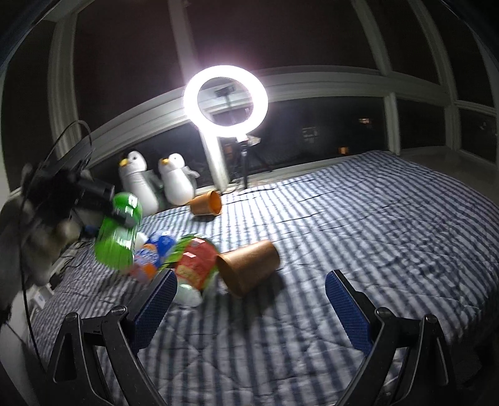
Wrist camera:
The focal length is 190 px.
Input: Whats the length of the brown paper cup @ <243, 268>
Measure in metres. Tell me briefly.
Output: Measured end to end, the brown paper cup @ <243, 268> is approximately 0.097 metres.
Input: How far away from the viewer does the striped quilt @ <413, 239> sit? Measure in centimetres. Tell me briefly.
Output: In this image, the depth of the striped quilt @ <413, 239> is roughly 26.1 centimetres.
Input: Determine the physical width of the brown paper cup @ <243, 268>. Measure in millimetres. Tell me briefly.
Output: The true width of the brown paper cup @ <243, 268> is 57 millimetres.
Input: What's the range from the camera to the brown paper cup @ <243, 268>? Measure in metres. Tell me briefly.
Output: The depth of the brown paper cup @ <243, 268> is 0.248 metres.
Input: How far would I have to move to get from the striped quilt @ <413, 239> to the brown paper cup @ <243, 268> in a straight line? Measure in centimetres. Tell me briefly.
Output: The 3D distance between the striped quilt @ <413, 239> and the brown paper cup @ <243, 268> comes to 31.4 centimetres.
